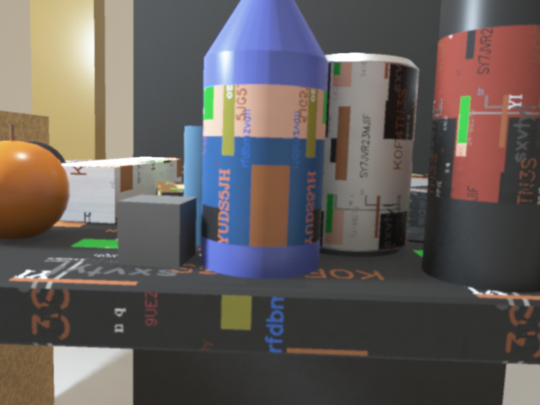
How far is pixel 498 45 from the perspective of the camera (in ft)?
0.698

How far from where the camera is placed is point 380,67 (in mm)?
259

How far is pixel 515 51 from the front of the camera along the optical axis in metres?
0.211

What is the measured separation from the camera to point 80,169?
0.344 metres

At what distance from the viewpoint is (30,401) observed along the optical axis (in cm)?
111.3

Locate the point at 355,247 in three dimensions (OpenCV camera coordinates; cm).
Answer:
(4.7, 2.5, 27.0)

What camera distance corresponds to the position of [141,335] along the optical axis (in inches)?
8.24

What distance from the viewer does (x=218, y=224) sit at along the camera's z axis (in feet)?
0.762

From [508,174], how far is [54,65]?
5.269ft

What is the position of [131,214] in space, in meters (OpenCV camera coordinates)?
(-0.069, 0.006, 0.239)

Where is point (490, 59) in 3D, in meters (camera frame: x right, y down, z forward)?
(0.095, -0.062, 0.215)

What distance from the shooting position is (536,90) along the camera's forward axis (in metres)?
0.211

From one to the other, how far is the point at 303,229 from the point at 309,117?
0.052 metres

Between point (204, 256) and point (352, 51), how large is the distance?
0.994 metres

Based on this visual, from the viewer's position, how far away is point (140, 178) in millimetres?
398

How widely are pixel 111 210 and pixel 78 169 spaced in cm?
3.8

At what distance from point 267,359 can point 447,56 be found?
3.601ft

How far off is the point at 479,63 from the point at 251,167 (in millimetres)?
110
